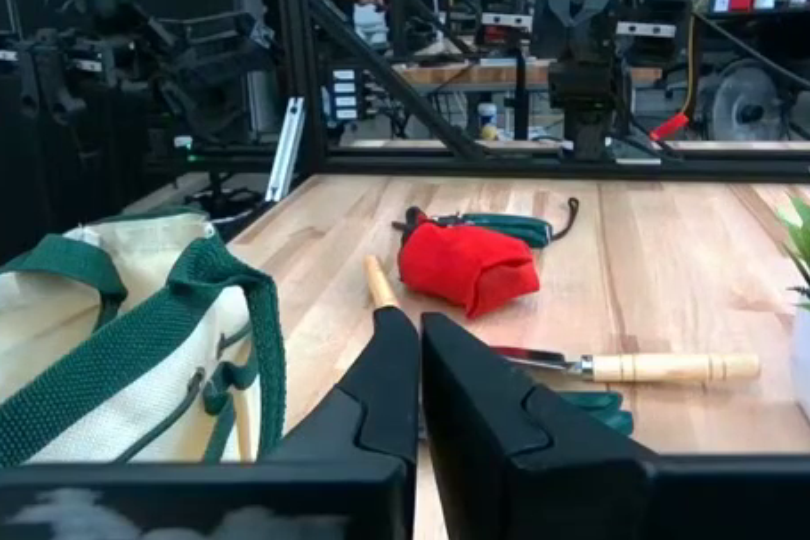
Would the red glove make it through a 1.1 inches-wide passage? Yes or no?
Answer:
No.
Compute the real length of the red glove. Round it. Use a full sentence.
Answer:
Taking its longest dimension, the red glove measures about 4 inches.
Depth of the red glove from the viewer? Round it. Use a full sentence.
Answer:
The camera sees the red glove at a depth of 17 inches.
